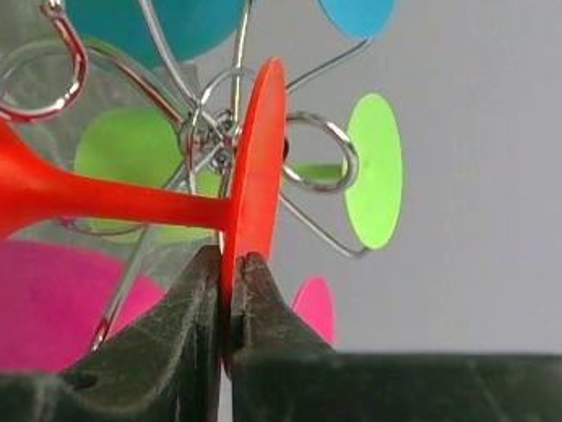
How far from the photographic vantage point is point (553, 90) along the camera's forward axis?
54.8 cm

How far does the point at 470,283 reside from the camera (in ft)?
2.158

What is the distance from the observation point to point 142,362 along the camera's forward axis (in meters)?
0.086

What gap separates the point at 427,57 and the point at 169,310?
531 mm

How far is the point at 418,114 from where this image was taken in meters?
0.618

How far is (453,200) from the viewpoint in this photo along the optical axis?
63.3 centimetres

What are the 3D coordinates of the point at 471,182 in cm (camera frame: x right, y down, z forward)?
(18.2, -2.8, 61.7)

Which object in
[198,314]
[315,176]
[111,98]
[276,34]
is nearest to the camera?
[198,314]

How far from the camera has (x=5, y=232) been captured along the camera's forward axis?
15.5 centimetres

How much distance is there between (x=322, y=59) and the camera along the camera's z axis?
2.119ft

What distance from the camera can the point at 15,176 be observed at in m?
0.150

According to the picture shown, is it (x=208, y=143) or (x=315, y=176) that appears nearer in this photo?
(x=208, y=143)

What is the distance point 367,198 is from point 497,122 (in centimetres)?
32.1

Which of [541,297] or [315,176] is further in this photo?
[541,297]

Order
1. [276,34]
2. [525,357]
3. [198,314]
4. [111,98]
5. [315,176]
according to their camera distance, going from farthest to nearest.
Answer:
[276,34] → [111,98] → [315,176] → [198,314] → [525,357]

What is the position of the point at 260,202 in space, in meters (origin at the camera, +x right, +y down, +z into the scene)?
(-0.005, -0.002, 0.157)

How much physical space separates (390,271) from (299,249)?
0.113 metres

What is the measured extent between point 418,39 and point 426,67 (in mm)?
27

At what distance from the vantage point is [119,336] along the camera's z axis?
0.318 feet

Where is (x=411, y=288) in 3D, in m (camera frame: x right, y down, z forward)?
(0.139, 0.082, 0.694)

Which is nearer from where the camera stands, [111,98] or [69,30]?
[69,30]

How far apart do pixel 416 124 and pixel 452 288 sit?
176 millimetres

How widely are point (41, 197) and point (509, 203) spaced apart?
52.9cm
